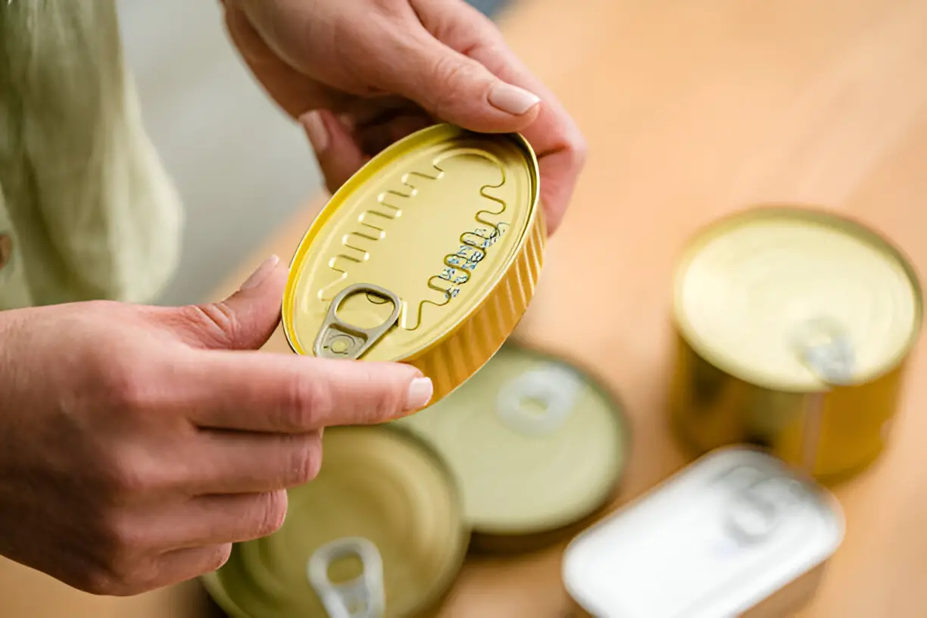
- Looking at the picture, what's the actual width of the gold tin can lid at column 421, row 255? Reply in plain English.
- 6.7 cm
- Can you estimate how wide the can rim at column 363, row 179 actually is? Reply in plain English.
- 5.8 cm wide.
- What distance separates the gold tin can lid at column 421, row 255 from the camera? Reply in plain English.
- It's about 45.5 cm away.
